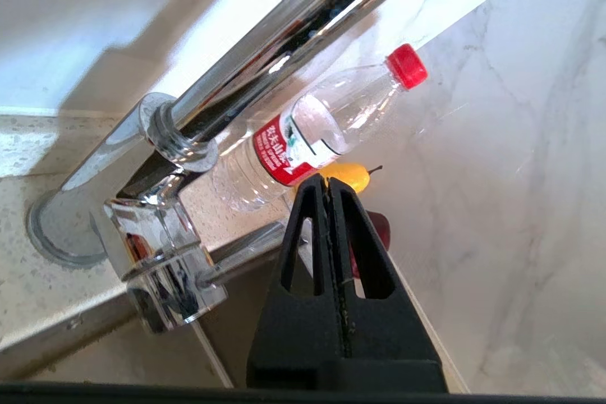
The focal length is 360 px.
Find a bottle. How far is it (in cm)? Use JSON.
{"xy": [316, 131], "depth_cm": 28.9}
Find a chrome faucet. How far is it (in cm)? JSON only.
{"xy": [114, 214], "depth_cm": 17.2}
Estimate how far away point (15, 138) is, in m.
0.182
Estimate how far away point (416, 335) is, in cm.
7.5
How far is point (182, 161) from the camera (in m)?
0.164
